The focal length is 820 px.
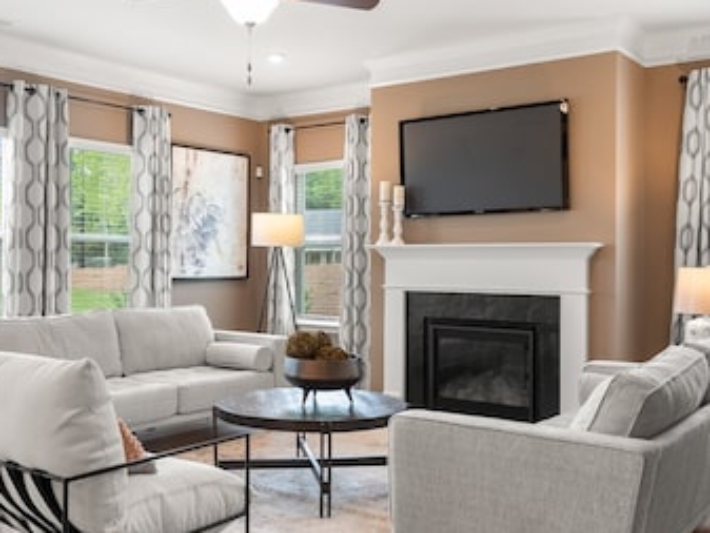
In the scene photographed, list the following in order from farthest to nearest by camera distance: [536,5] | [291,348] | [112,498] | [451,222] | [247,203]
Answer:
[247,203] → [451,222] → [536,5] → [291,348] → [112,498]

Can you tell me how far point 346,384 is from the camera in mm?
4264

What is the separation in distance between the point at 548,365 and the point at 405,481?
3.11 meters

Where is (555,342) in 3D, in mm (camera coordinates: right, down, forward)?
(1389, 530, 5883)

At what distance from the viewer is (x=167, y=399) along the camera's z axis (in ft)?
17.1

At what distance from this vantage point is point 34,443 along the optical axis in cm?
236

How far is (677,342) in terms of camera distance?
5853 millimetres

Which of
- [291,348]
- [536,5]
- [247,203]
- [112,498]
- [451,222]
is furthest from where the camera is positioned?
[247,203]

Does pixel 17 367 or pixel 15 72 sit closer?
pixel 17 367

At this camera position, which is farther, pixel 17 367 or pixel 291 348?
pixel 291 348

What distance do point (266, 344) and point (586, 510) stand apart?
12.2 feet

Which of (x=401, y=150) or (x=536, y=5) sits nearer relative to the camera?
(x=536, y=5)

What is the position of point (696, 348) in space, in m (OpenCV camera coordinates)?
(1.40, 0.34, 3.51)

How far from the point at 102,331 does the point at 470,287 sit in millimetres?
2704

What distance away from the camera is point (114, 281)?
6.87 metres

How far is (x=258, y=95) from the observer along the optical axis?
8.05 meters

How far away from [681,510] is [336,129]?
5.24 meters

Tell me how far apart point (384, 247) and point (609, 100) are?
200cm

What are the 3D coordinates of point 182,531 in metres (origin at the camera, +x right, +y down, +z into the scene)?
(-0.55, 0.85, 2.59)

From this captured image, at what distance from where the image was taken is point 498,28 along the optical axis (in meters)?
5.79

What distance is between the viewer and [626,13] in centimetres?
552

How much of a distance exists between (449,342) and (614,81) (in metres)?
2.20

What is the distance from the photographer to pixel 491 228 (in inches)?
246
